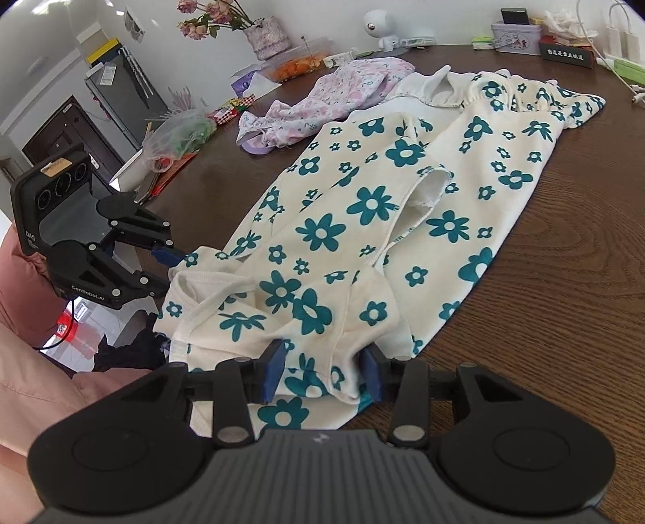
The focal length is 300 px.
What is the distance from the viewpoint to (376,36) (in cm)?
55.4

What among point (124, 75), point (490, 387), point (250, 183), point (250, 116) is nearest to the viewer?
point (490, 387)

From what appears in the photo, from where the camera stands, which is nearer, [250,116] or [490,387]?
[490,387]

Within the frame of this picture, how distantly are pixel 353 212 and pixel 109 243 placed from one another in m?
0.23

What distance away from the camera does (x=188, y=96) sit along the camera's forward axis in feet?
6.50

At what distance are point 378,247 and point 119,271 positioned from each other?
20.8 cm

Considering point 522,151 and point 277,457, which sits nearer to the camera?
point 277,457

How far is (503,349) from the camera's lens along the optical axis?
5.55 inches

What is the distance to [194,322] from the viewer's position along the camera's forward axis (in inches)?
5.67

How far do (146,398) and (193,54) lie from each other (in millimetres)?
2095

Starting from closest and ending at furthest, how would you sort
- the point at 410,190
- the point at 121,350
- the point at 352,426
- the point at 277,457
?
the point at 277,457
the point at 352,426
the point at 410,190
the point at 121,350

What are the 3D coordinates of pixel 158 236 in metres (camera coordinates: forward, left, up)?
(0.256, 0.160, 0.036)

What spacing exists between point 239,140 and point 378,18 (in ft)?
1.47

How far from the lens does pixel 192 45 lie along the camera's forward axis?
4.271ft

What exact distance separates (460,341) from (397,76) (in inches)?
16.30

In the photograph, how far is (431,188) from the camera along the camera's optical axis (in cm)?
19.4

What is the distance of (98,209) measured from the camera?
236 mm

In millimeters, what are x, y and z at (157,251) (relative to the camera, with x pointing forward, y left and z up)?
(246, 154, 21)

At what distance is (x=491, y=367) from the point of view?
0.14m

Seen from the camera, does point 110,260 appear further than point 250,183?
No

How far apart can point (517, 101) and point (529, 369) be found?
0.29 m

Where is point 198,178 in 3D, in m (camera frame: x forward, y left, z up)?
(0.520, 0.241, 0.183)

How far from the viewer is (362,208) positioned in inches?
7.96
